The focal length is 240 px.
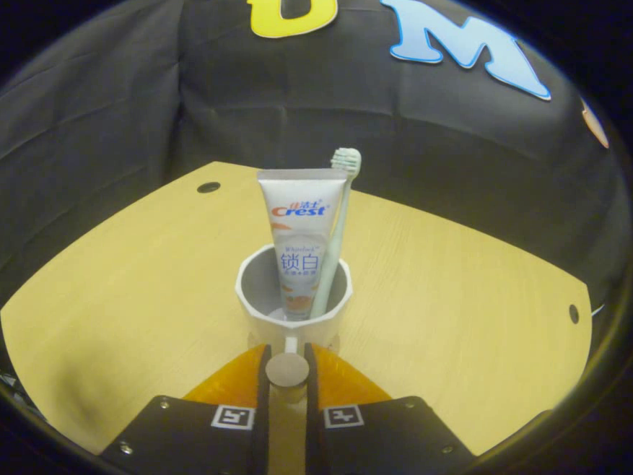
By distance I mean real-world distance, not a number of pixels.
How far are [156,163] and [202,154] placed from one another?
17.7 centimetres

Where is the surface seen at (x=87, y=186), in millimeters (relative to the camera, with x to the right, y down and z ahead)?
(-884, -278, 593)

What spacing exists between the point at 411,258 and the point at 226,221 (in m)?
0.33

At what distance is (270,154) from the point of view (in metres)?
0.64

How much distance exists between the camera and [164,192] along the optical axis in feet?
1.66

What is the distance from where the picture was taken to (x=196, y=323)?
247mm

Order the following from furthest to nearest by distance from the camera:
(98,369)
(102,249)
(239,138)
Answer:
1. (239,138)
2. (102,249)
3. (98,369)

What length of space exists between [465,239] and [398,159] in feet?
0.73

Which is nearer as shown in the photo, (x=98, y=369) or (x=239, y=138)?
(x=98, y=369)

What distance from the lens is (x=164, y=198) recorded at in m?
0.48

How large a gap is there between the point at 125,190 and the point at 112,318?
69.6 centimetres

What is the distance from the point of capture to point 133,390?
148 mm

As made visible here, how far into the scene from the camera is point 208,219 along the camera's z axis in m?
0.43

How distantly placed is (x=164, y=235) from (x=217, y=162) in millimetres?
373

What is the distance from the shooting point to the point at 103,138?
520 mm

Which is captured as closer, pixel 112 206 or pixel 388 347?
pixel 388 347

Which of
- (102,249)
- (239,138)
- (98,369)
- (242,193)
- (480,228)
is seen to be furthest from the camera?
(239,138)

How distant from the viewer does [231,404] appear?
67mm

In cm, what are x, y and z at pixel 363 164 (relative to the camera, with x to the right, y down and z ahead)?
(10.4, -17.9, 48.6)

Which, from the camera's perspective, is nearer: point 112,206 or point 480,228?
point 480,228

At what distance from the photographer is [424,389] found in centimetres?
19.3

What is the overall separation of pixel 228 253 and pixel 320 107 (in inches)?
15.86

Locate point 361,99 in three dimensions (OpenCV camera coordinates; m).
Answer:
(0.102, -0.317, 0.404)
